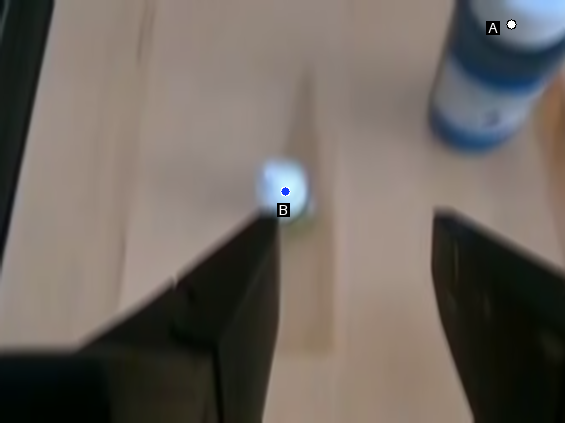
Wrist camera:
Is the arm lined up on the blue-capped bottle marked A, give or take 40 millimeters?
no

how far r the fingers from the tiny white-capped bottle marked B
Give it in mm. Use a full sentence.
The Euclidean distance from the gripper fingertips to the tiny white-capped bottle marked B is 69 millimeters.

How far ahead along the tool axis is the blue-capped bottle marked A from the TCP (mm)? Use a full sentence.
Projected onto the approach axis, the distance from the fingertips to the blue-capped bottle marked A comes to 43 millimeters.

